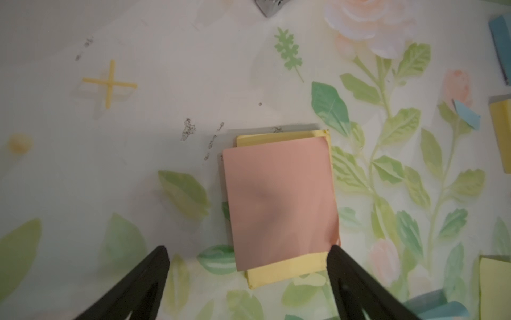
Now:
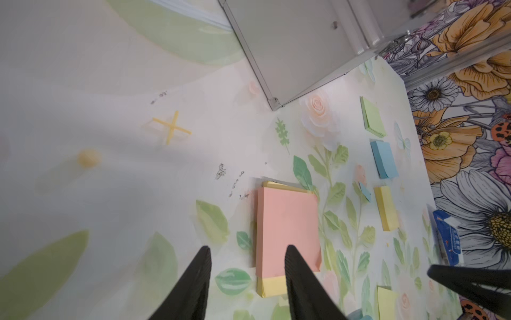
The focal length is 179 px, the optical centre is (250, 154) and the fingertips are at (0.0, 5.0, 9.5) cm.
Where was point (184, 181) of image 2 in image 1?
[140, 150]
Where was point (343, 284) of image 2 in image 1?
[408, 256]
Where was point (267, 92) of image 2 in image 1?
out of view
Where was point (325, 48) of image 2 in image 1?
out of view
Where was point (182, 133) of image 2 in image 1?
[125, 89]
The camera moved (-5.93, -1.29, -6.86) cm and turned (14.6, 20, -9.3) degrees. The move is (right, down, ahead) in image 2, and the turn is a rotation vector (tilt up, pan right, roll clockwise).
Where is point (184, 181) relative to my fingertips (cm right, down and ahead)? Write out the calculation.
Same point in image 1: (140, 150)
Lens distortion: small
Corrected for the turn = (140, 150) rotated by (-14.6, -20, 9.3) degrees = (20, 172)
Parallax in x = 20 - 184 = -164 px
Pixels from centre = 20 - 250 = -230 px
Depth = (focal length · move right - pixels from centre · move ahead) / parallax = (179 · (-5.93) - (-230) · (-6.86)) / (-164) = (-1061.47 - 1577.8) / (-164) = -2639.27 / (-164) = 16.1 cm
Right of the camera ≈ -5.9 cm
Down from the camera ≈ 2.2 cm
Offset = (right, down, depth) - fingertips = (-5.9, 2.2, 16.1) - (0.0, 5.0, 9.5) = (-5.9, -2.8, 6.6) cm
Between the fingers? no
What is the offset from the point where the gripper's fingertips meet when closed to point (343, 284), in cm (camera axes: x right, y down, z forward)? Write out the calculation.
Same point in image 1: (408, 256)
Lens distortion: small, but non-square pixels can throw off triangulation
Estimated depth ≈ 24.5 cm
Right of the camera ≈ 12.8 cm
Down from the camera ≈ 16.6 cm
Offset = (right, down, depth) - fingertips = (12.8, 16.6, 24.5) - (0.0, 5.0, 9.5) = (12.8, 11.6, 15.0) cm
Between the fingers? no
